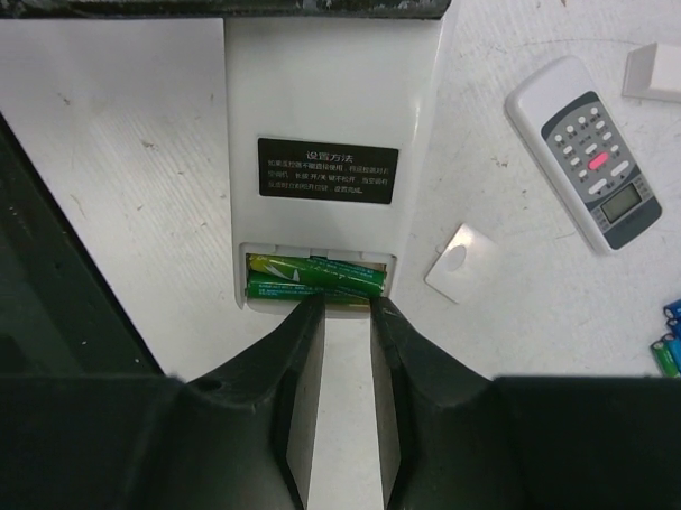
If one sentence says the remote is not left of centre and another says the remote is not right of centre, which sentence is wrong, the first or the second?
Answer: the second
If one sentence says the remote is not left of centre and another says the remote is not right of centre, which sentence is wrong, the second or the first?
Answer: the second
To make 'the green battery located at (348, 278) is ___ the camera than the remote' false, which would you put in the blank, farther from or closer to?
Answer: farther from
